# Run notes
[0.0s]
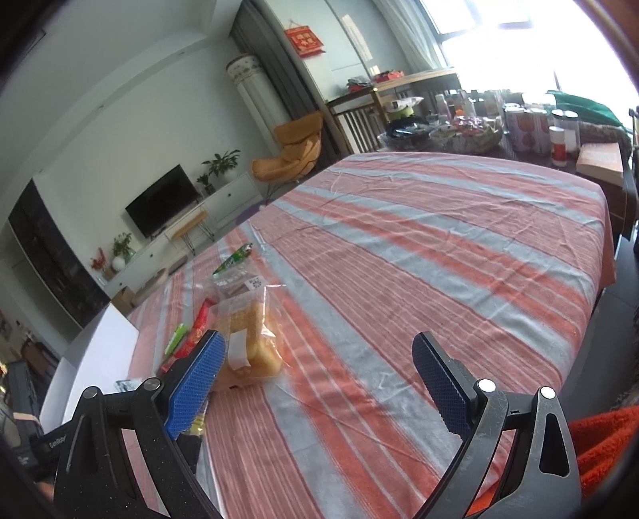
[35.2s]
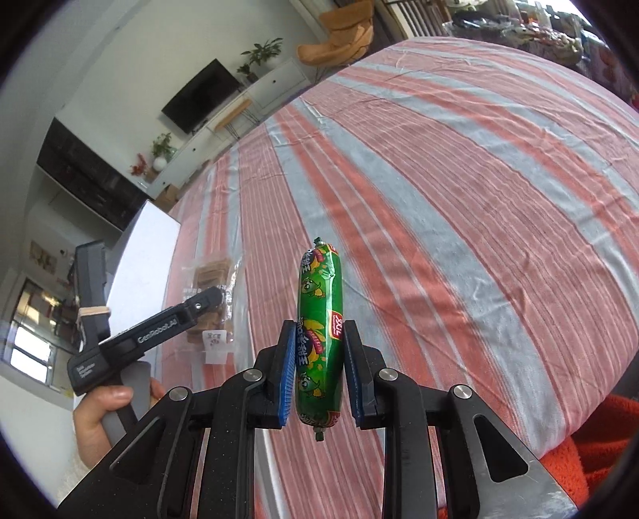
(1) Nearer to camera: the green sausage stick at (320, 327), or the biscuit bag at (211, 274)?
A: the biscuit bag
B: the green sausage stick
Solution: B
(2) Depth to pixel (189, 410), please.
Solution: 0.2 feet
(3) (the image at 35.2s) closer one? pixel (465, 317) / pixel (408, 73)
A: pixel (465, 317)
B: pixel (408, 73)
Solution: A
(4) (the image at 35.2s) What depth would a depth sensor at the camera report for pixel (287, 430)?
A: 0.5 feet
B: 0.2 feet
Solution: A
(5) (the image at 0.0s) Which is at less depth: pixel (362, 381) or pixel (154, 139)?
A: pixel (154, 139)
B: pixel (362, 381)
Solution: B
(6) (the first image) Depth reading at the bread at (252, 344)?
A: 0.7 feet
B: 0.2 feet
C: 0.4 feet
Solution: A
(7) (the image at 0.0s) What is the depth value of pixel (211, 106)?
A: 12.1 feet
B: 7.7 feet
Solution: B
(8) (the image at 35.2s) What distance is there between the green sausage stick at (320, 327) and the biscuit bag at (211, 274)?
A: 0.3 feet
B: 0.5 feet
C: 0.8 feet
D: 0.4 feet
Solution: C
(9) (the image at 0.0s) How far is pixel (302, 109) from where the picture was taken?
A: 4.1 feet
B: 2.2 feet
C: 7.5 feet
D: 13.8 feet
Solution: C
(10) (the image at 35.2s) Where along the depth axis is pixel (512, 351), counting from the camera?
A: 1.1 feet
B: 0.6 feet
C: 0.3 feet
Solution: C
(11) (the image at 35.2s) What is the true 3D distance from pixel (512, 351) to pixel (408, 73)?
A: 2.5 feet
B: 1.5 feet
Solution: B
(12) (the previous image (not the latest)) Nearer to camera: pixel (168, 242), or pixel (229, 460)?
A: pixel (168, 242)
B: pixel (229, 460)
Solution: B
